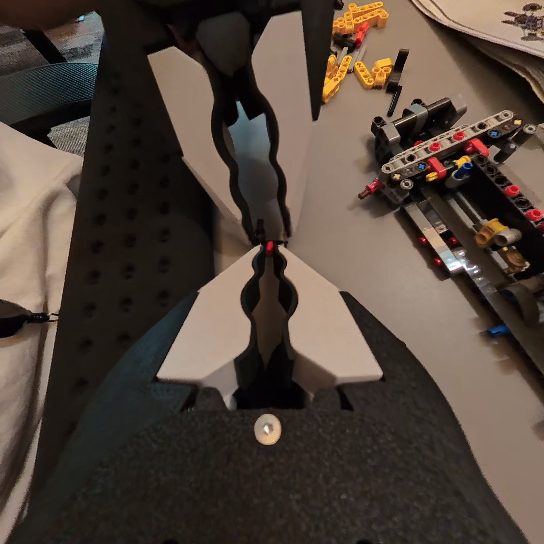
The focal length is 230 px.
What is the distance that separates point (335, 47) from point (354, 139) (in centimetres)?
11.3

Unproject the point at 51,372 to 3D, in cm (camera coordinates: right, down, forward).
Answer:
(-12.6, 5.8, 13.1)

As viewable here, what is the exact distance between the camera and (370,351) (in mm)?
71

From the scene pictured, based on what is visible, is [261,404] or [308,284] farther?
[261,404]

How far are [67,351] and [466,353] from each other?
0.232m

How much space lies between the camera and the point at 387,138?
0.154 m

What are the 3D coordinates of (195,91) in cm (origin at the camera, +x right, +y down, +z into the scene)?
(-3.5, -8.4, 10.6)

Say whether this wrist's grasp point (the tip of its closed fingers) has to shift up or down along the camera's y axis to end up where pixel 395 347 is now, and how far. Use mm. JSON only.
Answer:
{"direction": "down", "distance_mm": 39}

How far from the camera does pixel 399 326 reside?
13.9cm

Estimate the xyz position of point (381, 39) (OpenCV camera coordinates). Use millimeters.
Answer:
(105, -222, 218)

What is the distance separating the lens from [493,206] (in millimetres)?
132

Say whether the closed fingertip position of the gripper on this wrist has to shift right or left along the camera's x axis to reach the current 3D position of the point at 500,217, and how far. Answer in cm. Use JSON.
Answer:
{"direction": "right", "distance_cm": 13.2}

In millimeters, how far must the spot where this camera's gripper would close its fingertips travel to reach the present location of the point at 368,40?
238

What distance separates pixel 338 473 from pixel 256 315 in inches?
4.32

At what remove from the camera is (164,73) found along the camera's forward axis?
0.102 m

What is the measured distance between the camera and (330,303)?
0.090 meters

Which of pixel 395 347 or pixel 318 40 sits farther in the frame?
pixel 318 40

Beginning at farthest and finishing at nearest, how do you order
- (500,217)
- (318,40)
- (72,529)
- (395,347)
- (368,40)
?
1. (368,40)
2. (500,217)
3. (318,40)
4. (395,347)
5. (72,529)

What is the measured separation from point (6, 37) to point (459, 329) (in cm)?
289.6

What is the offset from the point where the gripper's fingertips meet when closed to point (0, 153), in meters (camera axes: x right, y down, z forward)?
(-0.212, -0.078, 0.027)

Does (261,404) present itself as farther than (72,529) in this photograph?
Yes

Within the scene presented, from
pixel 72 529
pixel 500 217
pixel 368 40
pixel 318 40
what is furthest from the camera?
pixel 368 40

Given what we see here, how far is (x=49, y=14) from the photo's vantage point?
20.2 centimetres

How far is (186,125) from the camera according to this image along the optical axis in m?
0.113

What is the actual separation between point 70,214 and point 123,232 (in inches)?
3.12

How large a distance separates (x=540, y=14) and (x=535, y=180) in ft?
0.562

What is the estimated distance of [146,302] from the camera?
5.46 inches
